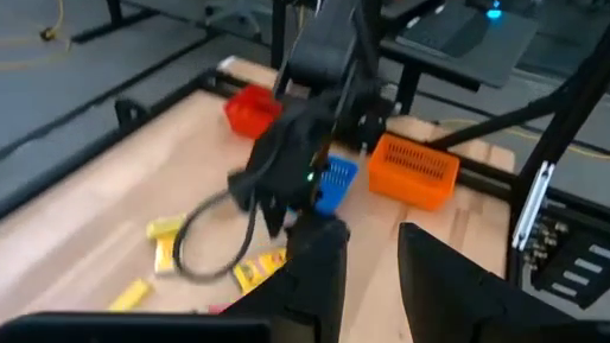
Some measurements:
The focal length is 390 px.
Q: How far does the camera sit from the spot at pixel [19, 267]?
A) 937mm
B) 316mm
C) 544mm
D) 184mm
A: C
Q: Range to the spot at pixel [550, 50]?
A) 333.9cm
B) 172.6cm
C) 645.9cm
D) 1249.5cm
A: A
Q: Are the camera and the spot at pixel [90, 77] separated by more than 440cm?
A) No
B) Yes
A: A
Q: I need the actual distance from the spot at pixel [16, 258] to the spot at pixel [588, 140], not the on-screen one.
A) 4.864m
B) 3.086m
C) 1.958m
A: B
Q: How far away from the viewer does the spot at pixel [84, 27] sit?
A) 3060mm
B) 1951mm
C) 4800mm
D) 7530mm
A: A
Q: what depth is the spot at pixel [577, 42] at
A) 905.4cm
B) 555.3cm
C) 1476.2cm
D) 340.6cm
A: D
